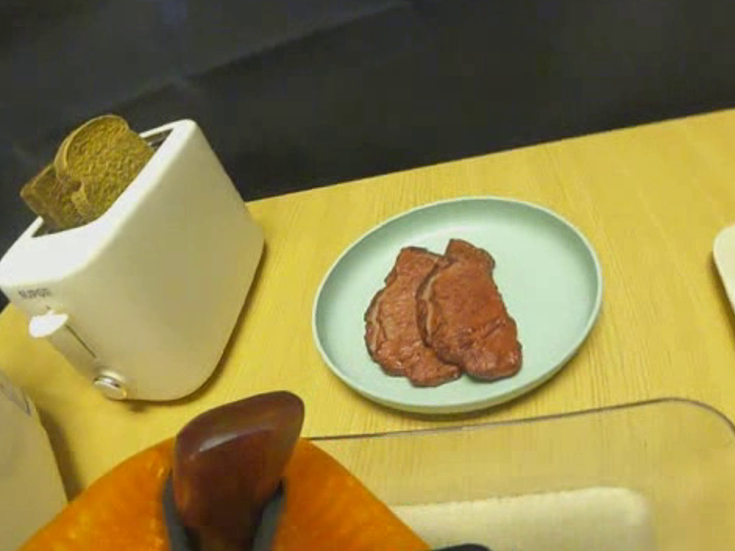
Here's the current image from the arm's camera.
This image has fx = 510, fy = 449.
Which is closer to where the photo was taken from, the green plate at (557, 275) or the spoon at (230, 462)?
the spoon
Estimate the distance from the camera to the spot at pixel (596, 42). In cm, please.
41.4 centimetres
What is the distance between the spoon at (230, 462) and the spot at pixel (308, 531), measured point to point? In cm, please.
2.4 centimetres
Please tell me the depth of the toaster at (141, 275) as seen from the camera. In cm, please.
29.4 centimetres
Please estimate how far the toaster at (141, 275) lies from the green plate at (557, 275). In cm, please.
27.4 centimetres
